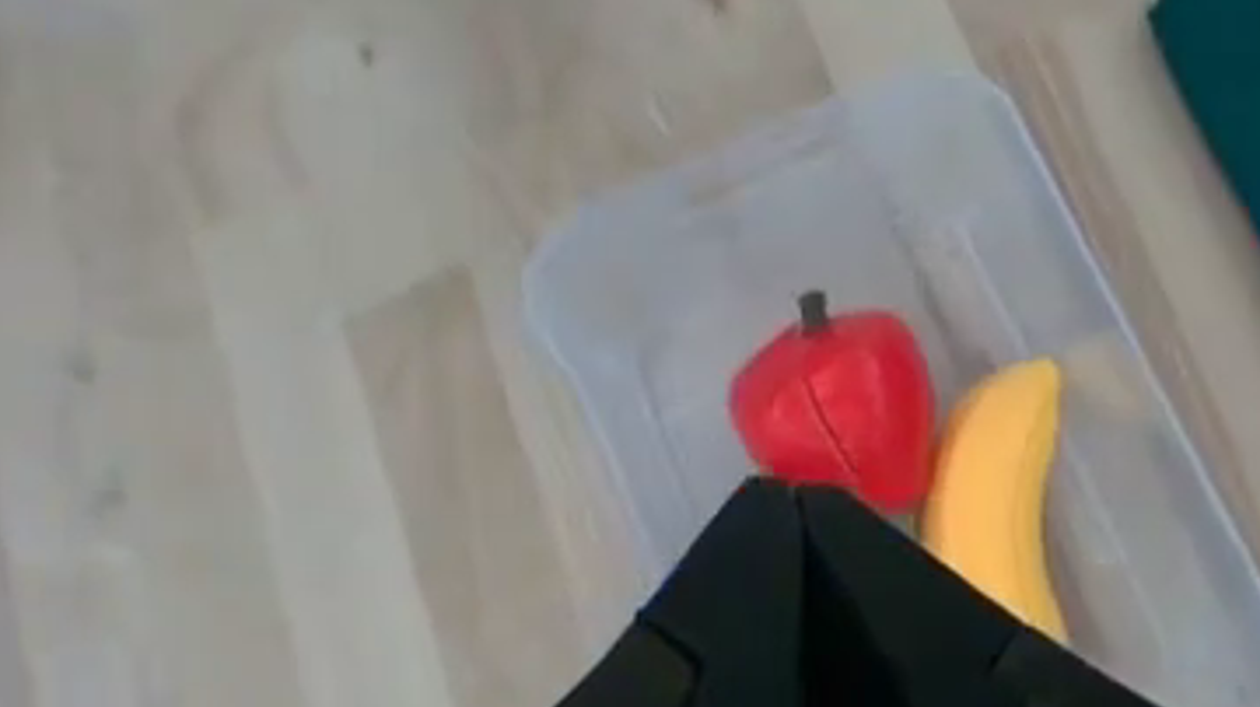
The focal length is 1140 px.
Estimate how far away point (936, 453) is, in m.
0.33
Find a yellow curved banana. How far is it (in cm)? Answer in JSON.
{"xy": [981, 509], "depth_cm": 31.8}
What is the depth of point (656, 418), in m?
0.37
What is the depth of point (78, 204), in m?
0.42
